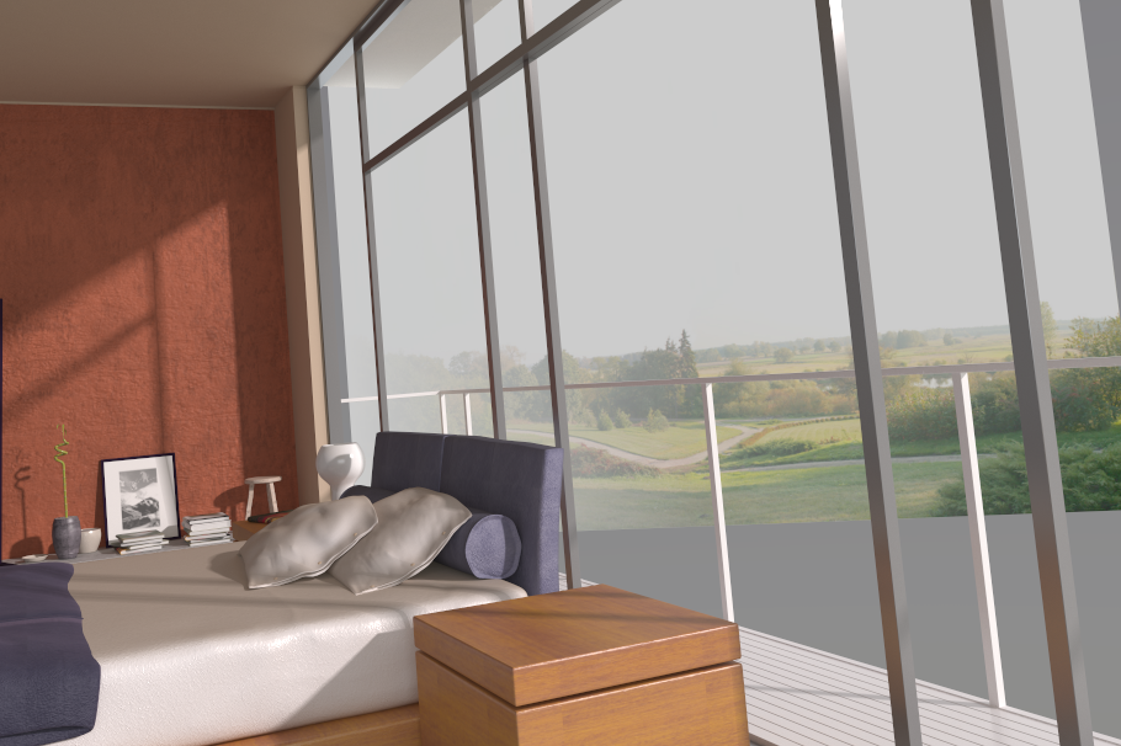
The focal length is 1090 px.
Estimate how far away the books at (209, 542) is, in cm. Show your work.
Opposite edges: (187, 543), (233, 539)
True span: about 28.5 cm
Apparent span = sqrt((233 - 187)^2 + (543 - 539)^2) = 46 px
Depth = focal length * true span / apparent span = 1090 * 28.5 / 46 = 675.3 cm
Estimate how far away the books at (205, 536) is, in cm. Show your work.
Opposite edges: (185, 538), (231, 534)
True span: about 29.3 cm
Apparent span = sqrt((231 - 185)^2 + (538 - 534)^2) = 46 px
Depth = focal length * true span / apparent span = 1090 * 29.3 / 46 = 694.3 cm
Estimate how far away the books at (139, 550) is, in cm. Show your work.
Opposite edges: (117, 551), (162, 546)
True span: about 27.7 cm
Apparent span = sqrt((162 - 117)^2 + (551 - 546)^2) = 45 px
Depth = focal length * true span / apparent span = 1090 * 27.7 / 45 = 671.0 cm
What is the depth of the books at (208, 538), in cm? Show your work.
Opposite edges: (185, 541), (232, 537)
True span: about 29.5 cm
Apparent span = sqrt((232 - 185)^2 + (541 - 537)^2) = 47 px
Depth = focal length * true span / apparent span = 1090 * 29.5 / 47 = 684.1 cm
